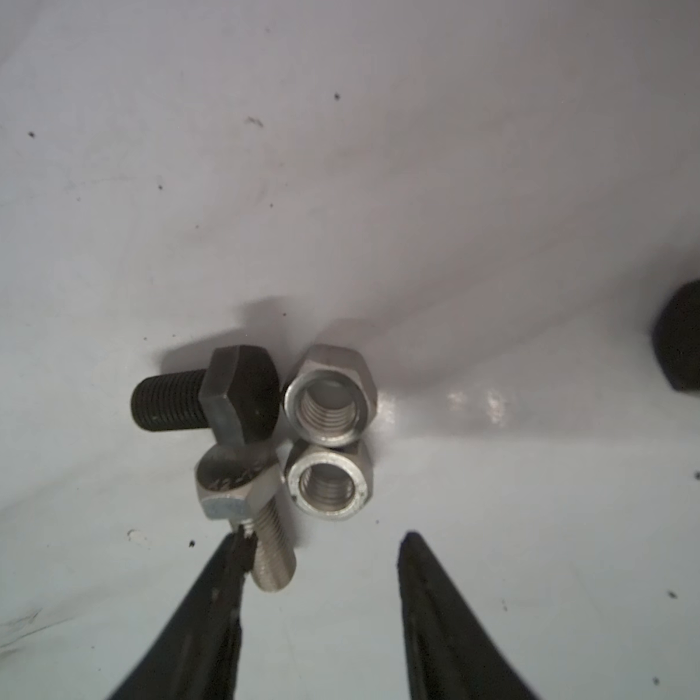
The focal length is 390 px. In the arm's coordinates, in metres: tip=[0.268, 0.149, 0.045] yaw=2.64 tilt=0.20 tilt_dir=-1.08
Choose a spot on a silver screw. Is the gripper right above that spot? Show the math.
Silver screw: pixel (253, 514)
Where the gripper would land: (329, 480)
Error right in the picture ≈ -0.019 m
Error up in the picture ≈ -0.003 m
Picture right, in the arm's axes = (cos(yaw), sin(yaw)) = (cos(2.64), sin(2.64)) = (-0.877, 0.481)
Picture up, in the arm's axes = (-sin(yaw), cos(yaw)) = (-0.481, -0.877)
Move = error right * picture right + error up * picture up = -0.019 * (-0.877, 0.481) + (-0.003) * (-0.481, -0.877) = (0.018, -0.007) m
New position = tip + move = (0.268, 0.149) + (0.018, -0.007) = (0.286, 0.142) m
Length of the move = sqrt(0.018^2 + (-0.007)^2) = 0.019 m
Lined up (within 0.02 m)? 0.019 < 0.02, so yes
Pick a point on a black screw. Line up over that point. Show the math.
Black screw: pixel (206, 403)
Where the gripper would land: (329, 480)
Error right in the picture ≈ -0.028 m
Error up in the picture ≈ 0.031 m
Picture right, in the arm's axes = (cos(yaw), sin(yaw)) = (cos(2.64), sin(2.64)) = (-0.877, 0.481)
Picture up, in the arm's axes = (-sin(yaw), cos(yaw)) = (-0.481, -0.877)
Move = error right * picture right + error up * picture up = -0.028 * (-0.877, 0.481) + 0.031 * (-0.481, -0.877) = (0.010, -0.041) m
New position = tip + move = (0.268, 0.149) + (0.010, -0.041) = (0.278, 0.108) m
Length of the move = sqrt(0.010^2 + (-0.041)^2) = 0.042 m
Already lined up (within 0.02 m)? 0.042 >= 0.02, so no
